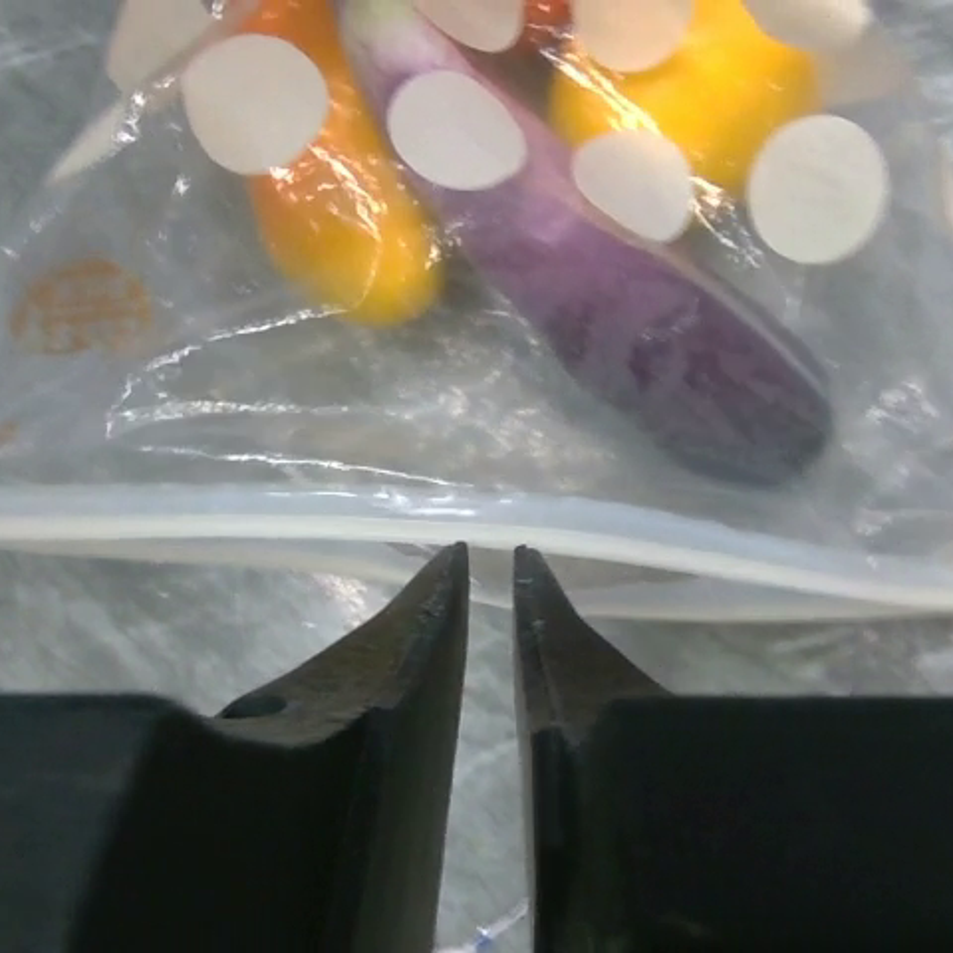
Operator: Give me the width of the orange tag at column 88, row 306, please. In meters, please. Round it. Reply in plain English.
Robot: A grasp on the orange tag at column 88, row 306 requires a jaw opening of about 0.03 m.
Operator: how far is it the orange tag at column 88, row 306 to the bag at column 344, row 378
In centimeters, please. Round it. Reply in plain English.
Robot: A string stretched from the orange tag at column 88, row 306 to the bag at column 344, row 378 would measure 8 cm.
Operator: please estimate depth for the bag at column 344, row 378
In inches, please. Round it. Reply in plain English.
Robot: Seen from the camera, the bag at column 344, row 378 lies at a depth of 9 in.
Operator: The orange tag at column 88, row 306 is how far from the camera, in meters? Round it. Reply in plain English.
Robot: The z-distance from the camera to the orange tag at column 88, row 306 is 0.24 m.
